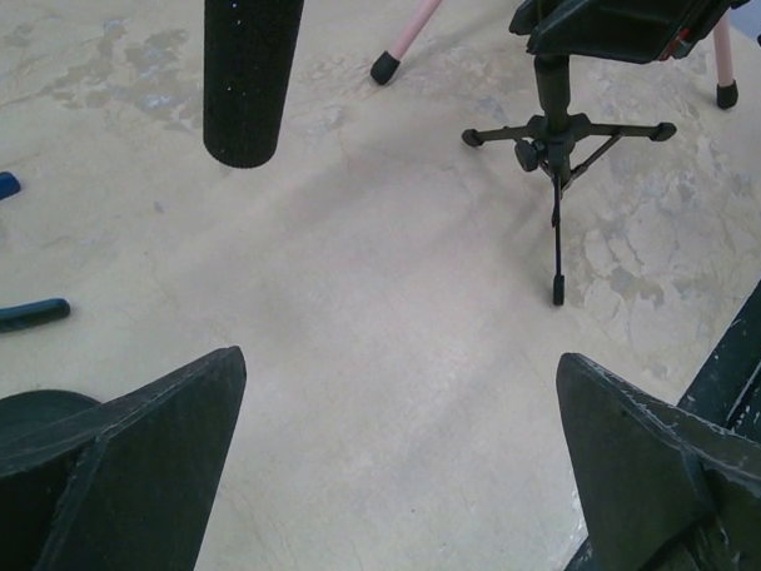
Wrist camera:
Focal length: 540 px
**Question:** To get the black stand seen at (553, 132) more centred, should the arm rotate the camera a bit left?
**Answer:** no

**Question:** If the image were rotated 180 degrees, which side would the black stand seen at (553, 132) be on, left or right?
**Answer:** left

